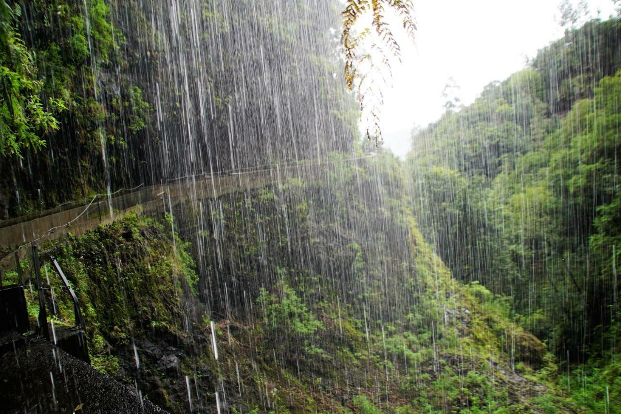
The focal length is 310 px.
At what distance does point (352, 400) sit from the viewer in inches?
295

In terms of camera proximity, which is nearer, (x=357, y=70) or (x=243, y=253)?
(x=357, y=70)

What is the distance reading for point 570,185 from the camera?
13898mm

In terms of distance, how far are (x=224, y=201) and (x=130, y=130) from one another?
3.08m

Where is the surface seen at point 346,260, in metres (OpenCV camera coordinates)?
(1.41, 2.12, 12.19)

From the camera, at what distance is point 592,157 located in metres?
12.7

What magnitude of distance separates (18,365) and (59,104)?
4408mm

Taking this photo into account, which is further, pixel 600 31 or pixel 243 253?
pixel 600 31

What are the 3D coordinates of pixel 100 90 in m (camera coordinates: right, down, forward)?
(-4.83, -2.68, 7.07)

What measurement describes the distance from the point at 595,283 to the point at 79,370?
15.6 metres

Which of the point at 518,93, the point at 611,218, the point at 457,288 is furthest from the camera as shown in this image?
the point at 518,93

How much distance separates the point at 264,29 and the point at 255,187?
7.28 metres

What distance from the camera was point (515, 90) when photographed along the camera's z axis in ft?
82.5

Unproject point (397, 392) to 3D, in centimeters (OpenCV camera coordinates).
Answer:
(237, 506, 837)

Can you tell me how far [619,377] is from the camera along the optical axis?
30.0 feet

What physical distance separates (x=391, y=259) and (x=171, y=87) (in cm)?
1113

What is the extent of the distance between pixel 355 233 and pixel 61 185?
10.8 m

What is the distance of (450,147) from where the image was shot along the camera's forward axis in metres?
27.5

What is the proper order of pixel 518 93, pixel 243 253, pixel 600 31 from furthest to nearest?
pixel 518 93 > pixel 600 31 > pixel 243 253

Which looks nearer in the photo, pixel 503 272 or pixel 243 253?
pixel 243 253

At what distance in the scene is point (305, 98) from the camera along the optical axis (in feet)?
51.6

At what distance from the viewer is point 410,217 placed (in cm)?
2056

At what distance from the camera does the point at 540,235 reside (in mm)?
15664
